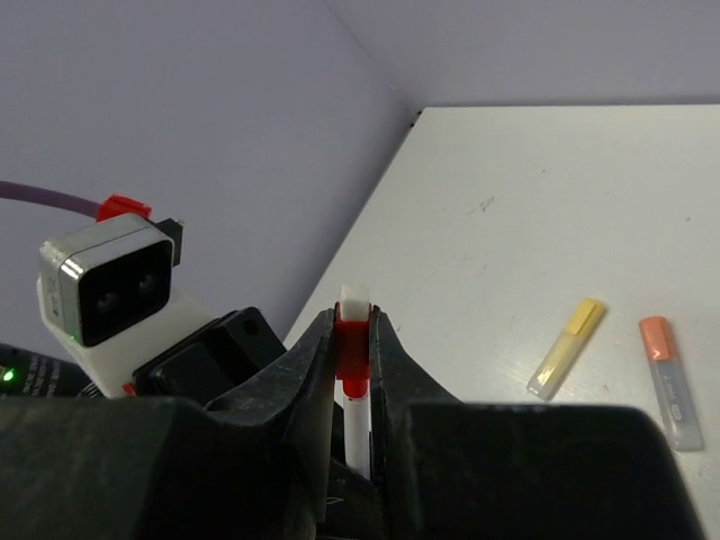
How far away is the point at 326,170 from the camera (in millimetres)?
803

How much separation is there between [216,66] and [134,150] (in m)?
0.171

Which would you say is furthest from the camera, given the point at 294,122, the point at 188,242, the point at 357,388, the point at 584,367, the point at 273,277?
the point at 273,277

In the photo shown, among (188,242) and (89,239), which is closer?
(89,239)

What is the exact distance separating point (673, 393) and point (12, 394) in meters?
0.471

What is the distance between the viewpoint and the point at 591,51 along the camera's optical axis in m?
0.517

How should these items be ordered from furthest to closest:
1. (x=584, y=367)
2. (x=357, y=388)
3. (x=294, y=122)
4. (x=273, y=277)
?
(x=273, y=277)
(x=294, y=122)
(x=584, y=367)
(x=357, y=388)

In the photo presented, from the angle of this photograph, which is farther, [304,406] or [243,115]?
[243,115]

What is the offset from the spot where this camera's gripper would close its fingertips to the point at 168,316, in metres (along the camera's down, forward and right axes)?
(0.003, 0.048, -0.085)

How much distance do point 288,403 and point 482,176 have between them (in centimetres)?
63.4

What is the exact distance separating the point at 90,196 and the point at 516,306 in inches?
22.62

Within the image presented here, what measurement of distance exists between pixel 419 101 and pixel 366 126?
11.3cm

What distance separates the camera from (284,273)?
0.803 m

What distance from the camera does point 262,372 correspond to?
9.4 centimetres

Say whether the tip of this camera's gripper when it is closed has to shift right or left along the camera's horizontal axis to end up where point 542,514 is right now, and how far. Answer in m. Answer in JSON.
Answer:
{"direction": "right", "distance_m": 0.017}

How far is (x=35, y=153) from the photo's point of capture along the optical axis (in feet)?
1.788

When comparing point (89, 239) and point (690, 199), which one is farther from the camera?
point (690, 199)

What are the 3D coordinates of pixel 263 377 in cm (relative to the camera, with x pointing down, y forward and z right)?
(2.2, 9.1, -2.2)

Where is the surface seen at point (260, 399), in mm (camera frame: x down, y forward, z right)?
(23, 77, -19)

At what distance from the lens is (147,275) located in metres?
0.181

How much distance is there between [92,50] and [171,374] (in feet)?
1.872

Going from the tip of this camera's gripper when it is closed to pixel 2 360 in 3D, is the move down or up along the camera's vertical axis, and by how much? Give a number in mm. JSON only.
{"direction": "down", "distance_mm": 24}

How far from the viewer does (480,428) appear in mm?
33

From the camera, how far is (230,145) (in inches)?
27.10

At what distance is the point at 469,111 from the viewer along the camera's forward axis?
0.746m

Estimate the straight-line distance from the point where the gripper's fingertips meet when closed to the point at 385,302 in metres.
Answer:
0.523

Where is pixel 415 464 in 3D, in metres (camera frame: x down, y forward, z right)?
(0.014, 0.032, 0.003)
